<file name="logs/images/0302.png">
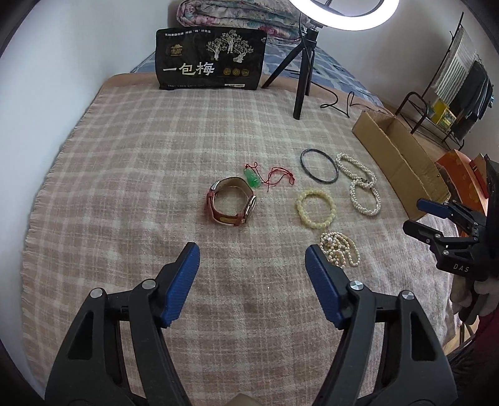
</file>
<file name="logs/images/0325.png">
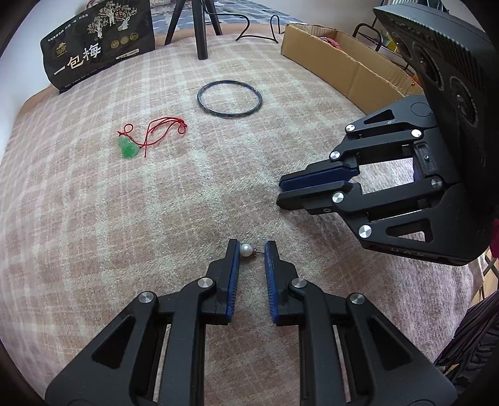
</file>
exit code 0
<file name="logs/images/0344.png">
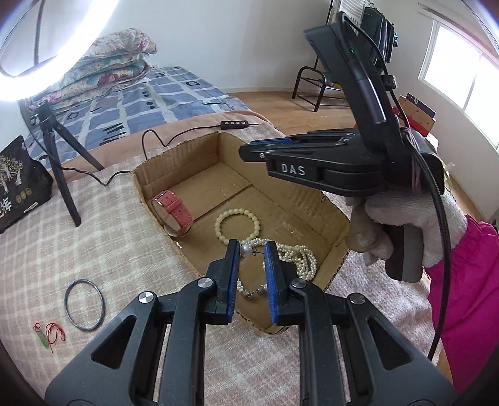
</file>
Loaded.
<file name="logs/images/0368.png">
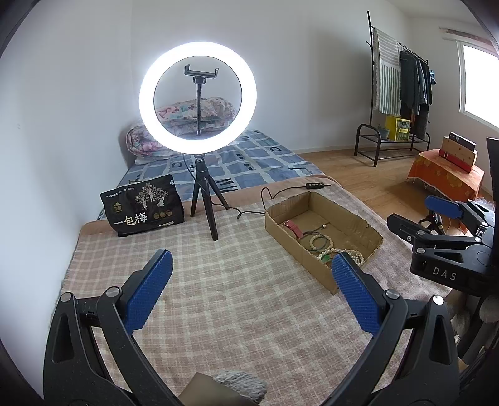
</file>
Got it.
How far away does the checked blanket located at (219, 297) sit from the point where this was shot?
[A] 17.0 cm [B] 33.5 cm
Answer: B
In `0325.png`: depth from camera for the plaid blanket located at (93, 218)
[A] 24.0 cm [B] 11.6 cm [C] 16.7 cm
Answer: B
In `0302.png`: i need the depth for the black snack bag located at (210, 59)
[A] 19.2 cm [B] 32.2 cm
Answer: B
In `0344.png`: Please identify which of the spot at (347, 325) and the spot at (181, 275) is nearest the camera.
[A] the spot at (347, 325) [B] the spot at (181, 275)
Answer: A
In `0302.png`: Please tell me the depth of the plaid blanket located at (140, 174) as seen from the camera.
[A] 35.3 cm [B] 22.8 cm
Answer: B
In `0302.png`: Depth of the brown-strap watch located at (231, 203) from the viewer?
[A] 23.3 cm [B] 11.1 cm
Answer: A
